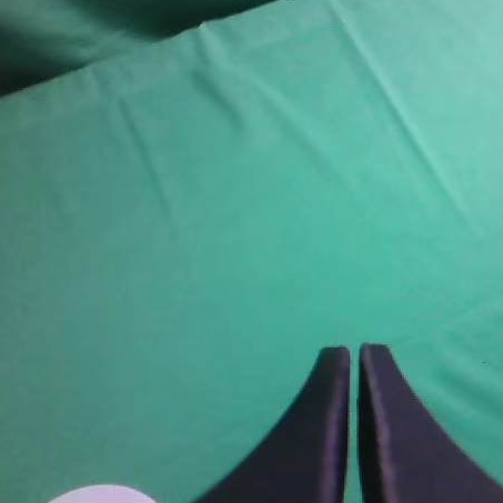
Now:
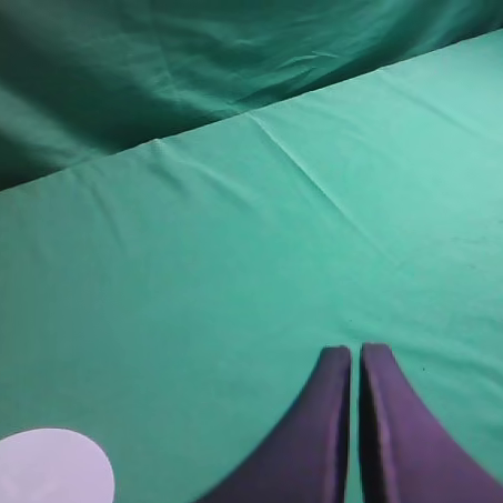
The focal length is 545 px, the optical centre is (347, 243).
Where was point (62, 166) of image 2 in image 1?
[82, 60]
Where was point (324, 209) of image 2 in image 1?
[421, 176]
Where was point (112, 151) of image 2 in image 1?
[146, 36]
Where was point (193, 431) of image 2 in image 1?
hidden
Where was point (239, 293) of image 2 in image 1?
[315, 301]
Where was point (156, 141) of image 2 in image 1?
[202, 29]
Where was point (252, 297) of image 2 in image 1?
[331, 308]
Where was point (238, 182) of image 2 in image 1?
[310, 117]
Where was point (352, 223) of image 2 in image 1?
[456, 205]
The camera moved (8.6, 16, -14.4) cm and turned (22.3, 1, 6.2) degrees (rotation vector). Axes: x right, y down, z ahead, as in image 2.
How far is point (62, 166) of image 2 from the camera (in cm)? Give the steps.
Same point in image 1: (82, 60)
Lens distortion: small
With the camera's turn undone = (82, 60) rotated by (-22.3, -1, -6.2) degrees = (75, 307)
Shift in y = 307 - 166 = 141 px
Pixels from centre = 307 - 243 = 64 px
Depth = (focal length * move down - pixels from centre * move ahead) / shift = (545 * 16 - 64 * (-14.4)) / 141 = (8720 - (-921.6)) / 141 = 9641.6 / 141 = 68.4 cm
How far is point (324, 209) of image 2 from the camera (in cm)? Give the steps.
Same point in image 1: (421, 176)
Lens distortion: small
With the camera's turn undone = (421, 176) rotated by (-22.3, -1, -6.2) degrees = (417, 384)
Shift in y = 384 - 209 = 175 px
Pixels from centre = 384 - 243 = 141 px
Depth = (focal length * move down - pixels from centre * move ahead) / shift = (545 * 16 - 141 * (-14.4)) / 175 = (8720 - (-2030.4)) / 175 = 10750.4 / 175 = 61.4 cm
